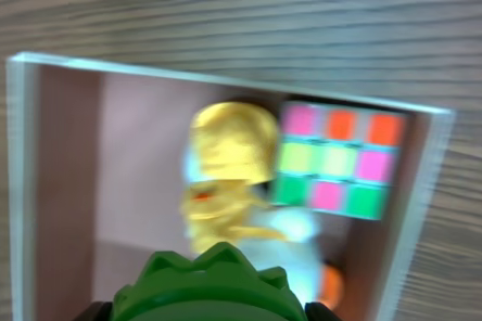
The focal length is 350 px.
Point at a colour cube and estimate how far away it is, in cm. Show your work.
Position in the image: (341, 139)
Edges: (279, 153), (394, 167)
Apparent span = sqrt((394 - 279)^2 + (167 - 153)^2) = 116 px
Real span ≈ 5.8 cm
Depth = focal length * real span / apparent span = 350 * 5.8 / 116 = 17.5 cm
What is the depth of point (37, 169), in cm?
19.4
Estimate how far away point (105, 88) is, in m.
0.252
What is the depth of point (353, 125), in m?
0.176
